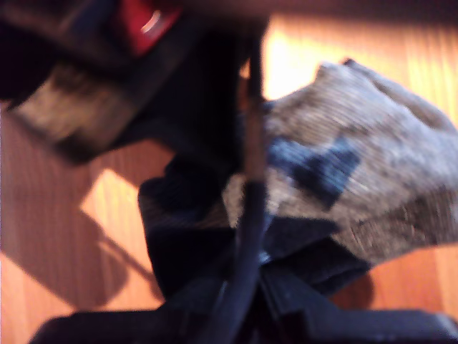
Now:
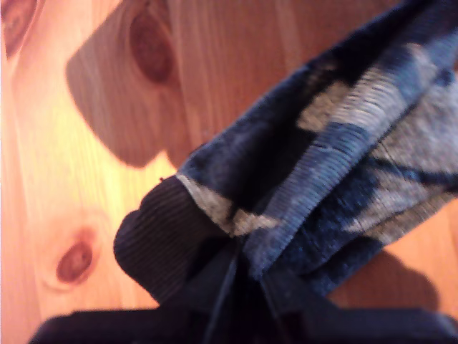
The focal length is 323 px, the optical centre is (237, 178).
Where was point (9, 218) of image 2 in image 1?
out of view
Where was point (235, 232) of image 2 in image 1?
moved
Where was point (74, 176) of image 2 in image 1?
out of view
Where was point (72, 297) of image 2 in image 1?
out of view
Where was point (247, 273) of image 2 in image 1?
on the gripper
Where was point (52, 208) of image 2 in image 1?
out of view
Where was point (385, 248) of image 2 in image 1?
hidden
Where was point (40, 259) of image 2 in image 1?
out of view
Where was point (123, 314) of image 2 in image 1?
on the gripper
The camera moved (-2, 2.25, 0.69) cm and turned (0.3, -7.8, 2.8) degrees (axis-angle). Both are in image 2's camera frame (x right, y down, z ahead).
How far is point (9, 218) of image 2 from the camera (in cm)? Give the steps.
Same point in image 1: out of view, so can't triangulate
Estimated depth ≈ 17.4 cm
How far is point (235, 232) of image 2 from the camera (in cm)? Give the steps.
Same point in image 1: it moved, so can't triangulate
Estimated depth ≈ 12.0 cm
